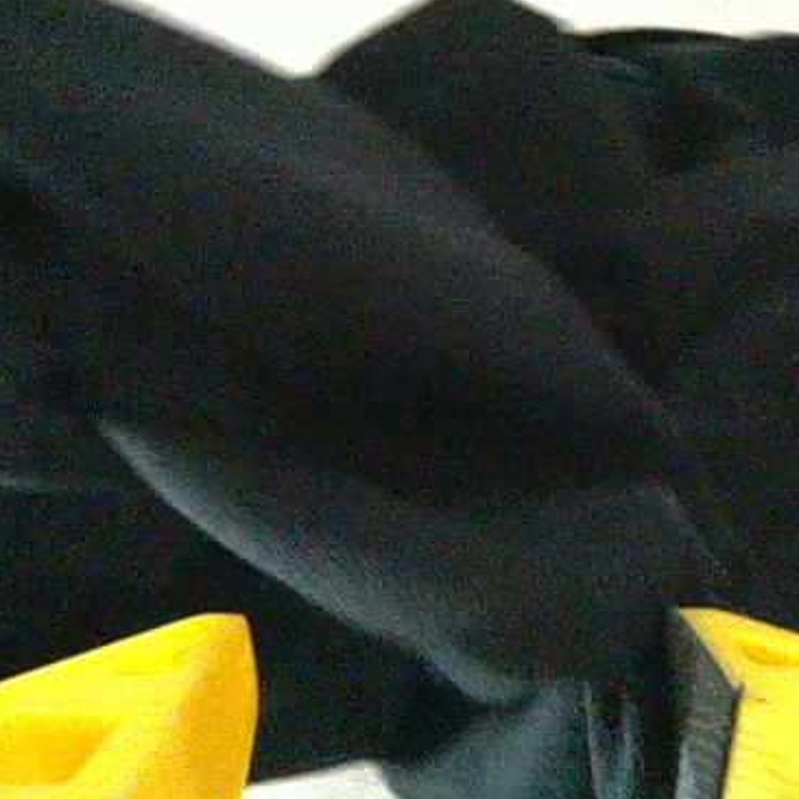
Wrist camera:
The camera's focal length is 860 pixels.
Operator: Tell me the sideways distance I'd have to cover to line up with the black cloth at (90, 293). I need it in centimeters. Round it.
Robot: 5 centimetres left
Operator: What depth does the camera see the black cloth at (90, 293) at? I need it in centimeters. Round it.
Robot: ~12 centimetres
Operator: Does pointing the jaws straight at the black cloth at (90, 293) require an upward or a downward shift in the gripper camera image?
Robot: up
